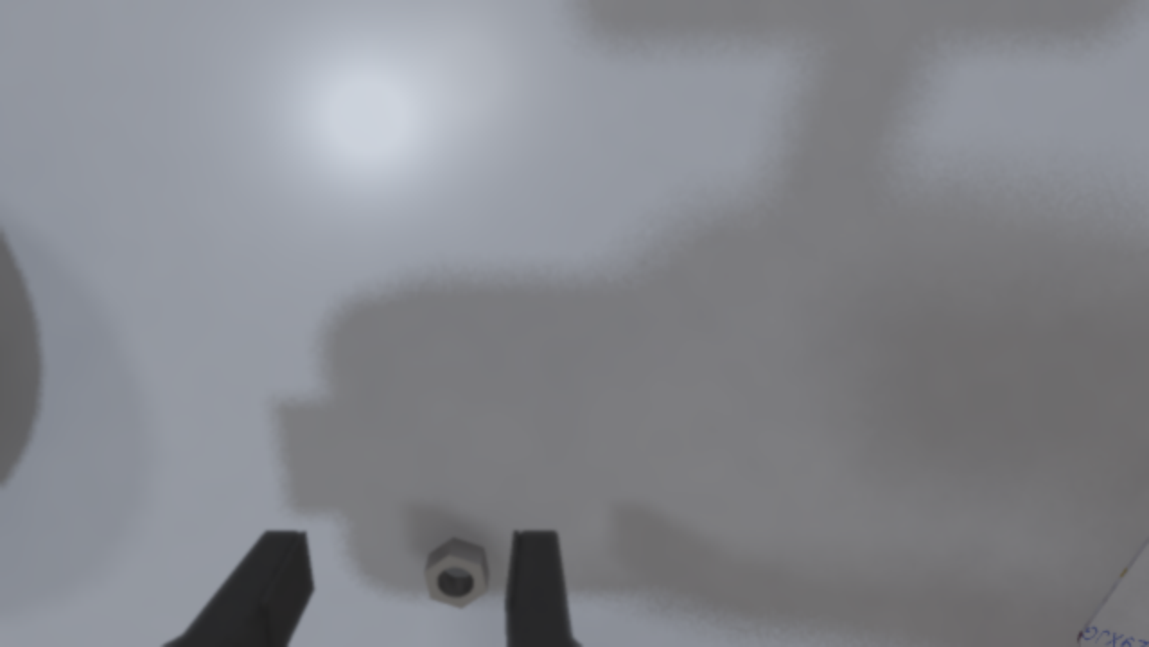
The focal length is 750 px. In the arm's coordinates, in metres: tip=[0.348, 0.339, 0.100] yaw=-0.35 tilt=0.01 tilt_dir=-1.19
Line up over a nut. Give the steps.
Nut: pixel (456, 584)
Going straight down, the gripper lands at: (438, 475)
Gap right in the image ≈ 0.002 m
Gap up in the image ≈ -0.021 m
Image right, in the arm's axes = (cos(yaw), sin(yaw)) = (cos(-0.35), sin(-0.35)) = (0.939, -0.343)
Image up, in the arm's axes = (-sin(yaw), cos(yaw)) = (0.343, 0.939)
Move = gap right * image right + gap up * image up = 0.002 * (0.939, -0.343) + (-0.021) * (0.343, 0.939) = (-0.005, -0.020) m
Target = tip + move = (0.348, 0.339) + (-0.005, -0.020) = (0.343, 0.319) m
Distance to move = sqrt((-0.005)^2 + (-0.020)^2) = 0.021 m
Lined up before the move (within 0.02 m)? 0.021 >= 0.02, so no
